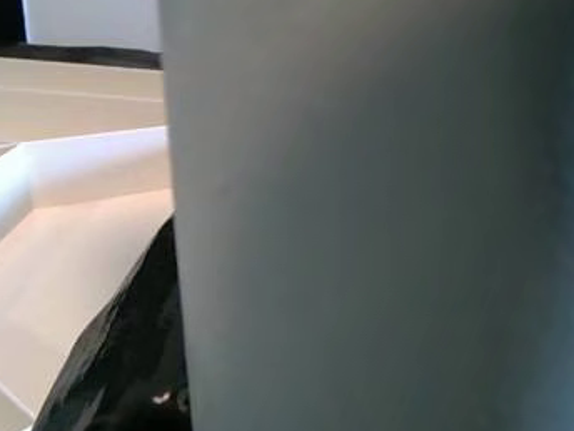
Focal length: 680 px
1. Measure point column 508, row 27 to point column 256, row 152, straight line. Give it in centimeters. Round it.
2 cm
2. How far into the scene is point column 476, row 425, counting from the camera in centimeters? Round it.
6 cm
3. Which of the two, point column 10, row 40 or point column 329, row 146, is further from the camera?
Point column 10, row 40
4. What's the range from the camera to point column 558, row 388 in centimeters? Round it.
6 cm
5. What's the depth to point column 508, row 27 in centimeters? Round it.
5 cm
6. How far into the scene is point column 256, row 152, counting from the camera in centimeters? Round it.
6 cm
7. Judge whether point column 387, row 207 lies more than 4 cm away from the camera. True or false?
True
